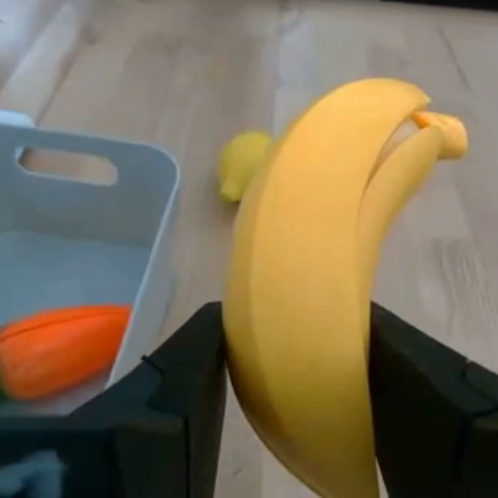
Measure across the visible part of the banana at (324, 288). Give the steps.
Physical size ≈ 8.5 cm
Edge pixels: (280, 461), (378, 78)
Size in pixels = √((378 - 280)² + (461 - 78)²) = 395 px
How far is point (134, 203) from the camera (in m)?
0.261
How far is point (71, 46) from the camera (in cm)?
44.5
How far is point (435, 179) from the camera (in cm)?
35.4
